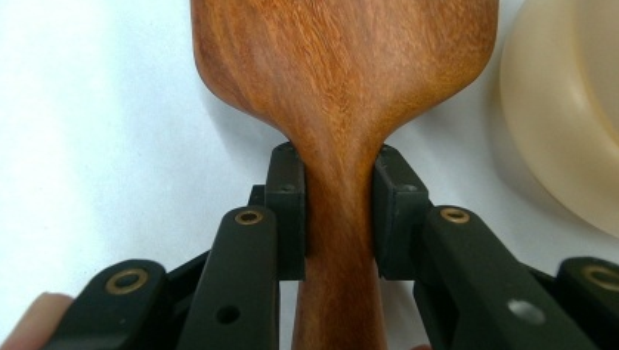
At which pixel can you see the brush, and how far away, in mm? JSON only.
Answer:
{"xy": [344, 80], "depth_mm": 82}

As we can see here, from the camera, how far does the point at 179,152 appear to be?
11.5cm

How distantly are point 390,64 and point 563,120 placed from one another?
1.93 inches

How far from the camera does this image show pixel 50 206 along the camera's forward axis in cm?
11.3

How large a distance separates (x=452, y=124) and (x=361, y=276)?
6.6 cm

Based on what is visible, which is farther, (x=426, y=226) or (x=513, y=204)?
(x=513, y=204)

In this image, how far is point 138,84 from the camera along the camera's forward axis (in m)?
0.12

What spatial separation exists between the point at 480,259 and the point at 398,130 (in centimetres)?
6.2

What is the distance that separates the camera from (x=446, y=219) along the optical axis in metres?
0.07

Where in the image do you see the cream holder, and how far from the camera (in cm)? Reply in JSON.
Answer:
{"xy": [566, 124], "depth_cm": 8.4}

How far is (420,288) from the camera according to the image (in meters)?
0.08

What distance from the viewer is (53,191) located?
0.11m

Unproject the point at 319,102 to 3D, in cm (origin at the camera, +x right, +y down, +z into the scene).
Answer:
(0.3, -1.9, 8.3)

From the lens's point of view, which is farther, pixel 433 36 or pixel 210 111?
pixel 210 111

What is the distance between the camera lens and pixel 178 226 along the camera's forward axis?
4.35 inches

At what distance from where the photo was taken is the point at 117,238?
110mm

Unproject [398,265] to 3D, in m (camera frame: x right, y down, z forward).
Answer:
(0.023, 0.023, 0.082)

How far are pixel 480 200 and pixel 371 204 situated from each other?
0.05 metres
